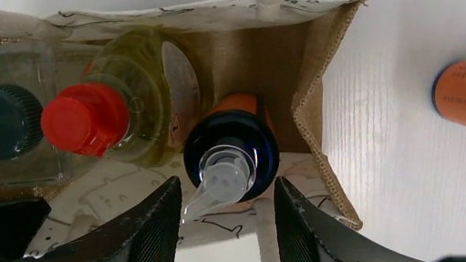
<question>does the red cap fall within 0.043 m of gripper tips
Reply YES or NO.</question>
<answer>NO</answer>
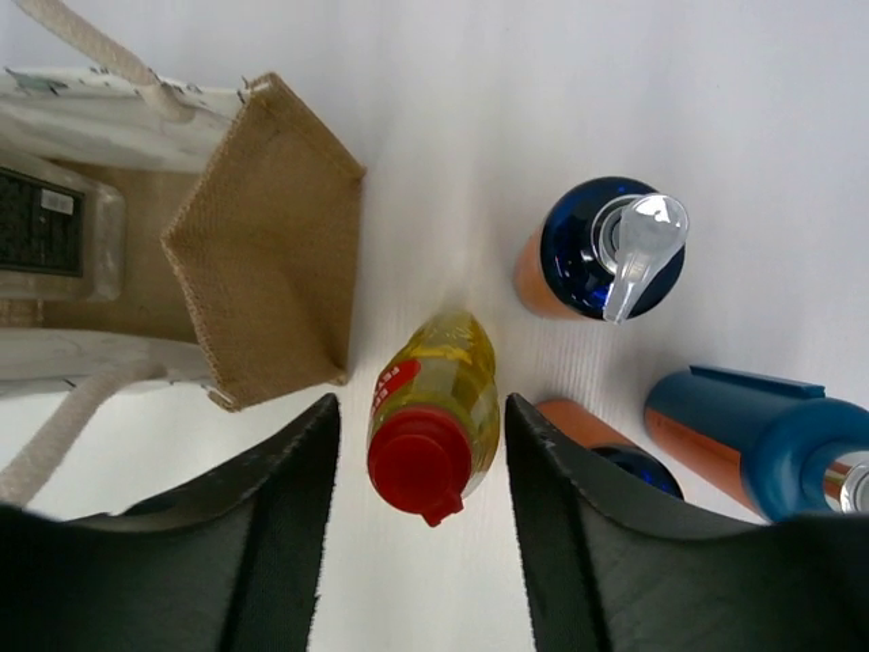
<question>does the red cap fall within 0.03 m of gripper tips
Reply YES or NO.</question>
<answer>YES</answer>
